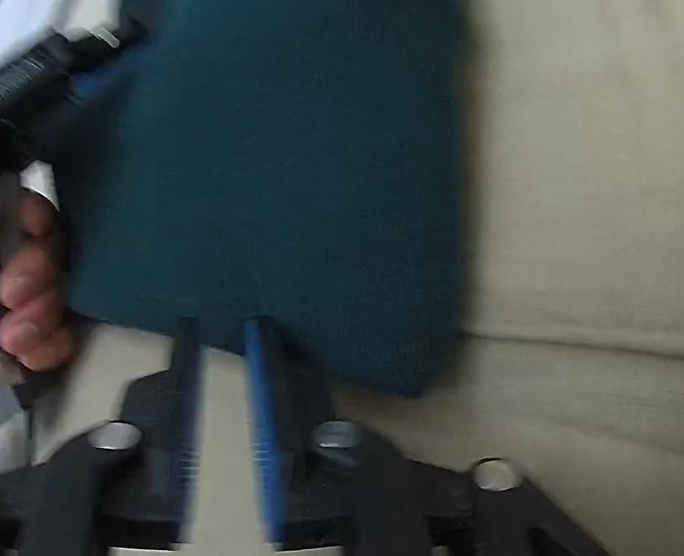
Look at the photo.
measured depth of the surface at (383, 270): 10.0 centimetres
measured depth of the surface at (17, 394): 18.5 centimetres
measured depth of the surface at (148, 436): 7.6 centimetres
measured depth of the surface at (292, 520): 6.9 centimetres
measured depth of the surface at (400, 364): 9.9 centimetres
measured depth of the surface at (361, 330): 10.2 centimetres
